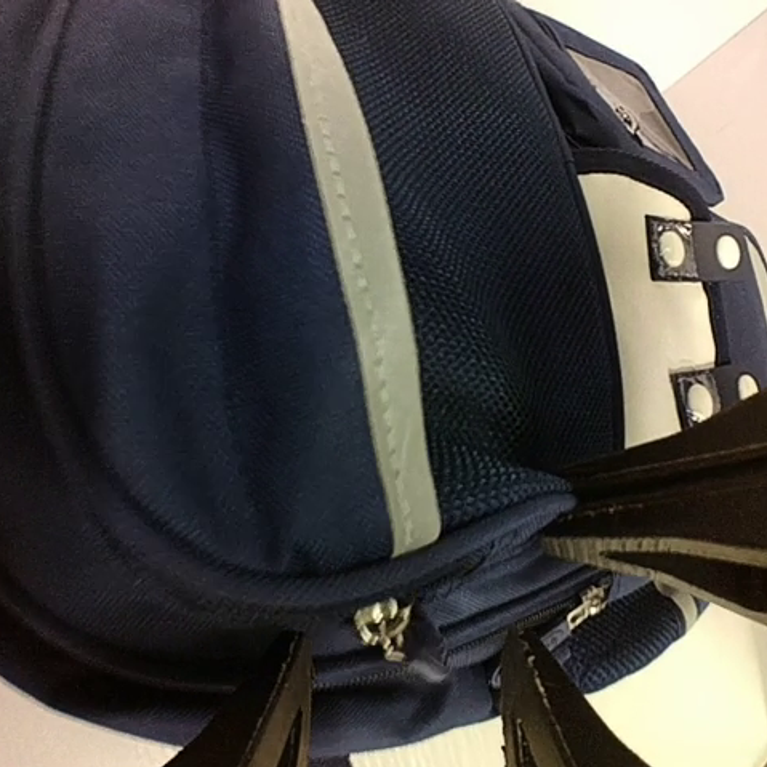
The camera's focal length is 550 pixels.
Input: The large navy-blue fabric backpack at [293, 284], relative to the gripper: left side or right side? Answer in a sentence.
Output: With respect to the fingers, the large navy-blue fabric backpack at [293, 284] is located on the left.
Input: How far forward is the large navy-blue fabric backpack at [293, 284], measured from the fingertips along where the gripper points? Answer in a sentence.
Output: The axial distance from the jaws to the large navy-blue fabric backpack at [293, 284] is 2.6 centimeters.
